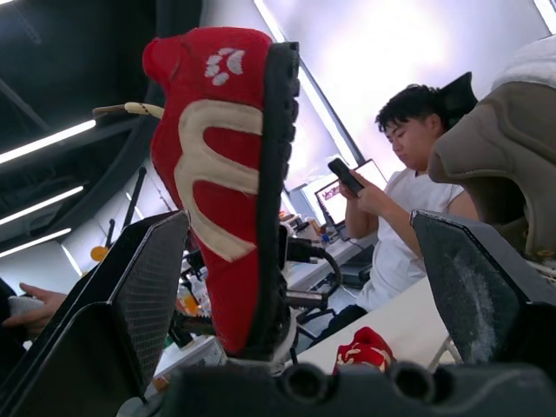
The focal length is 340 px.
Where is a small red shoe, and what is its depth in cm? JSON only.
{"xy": [367, 349], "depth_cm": 47.7}
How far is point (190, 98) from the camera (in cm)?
15.7
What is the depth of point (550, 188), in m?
0.18
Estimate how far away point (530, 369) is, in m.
0.05
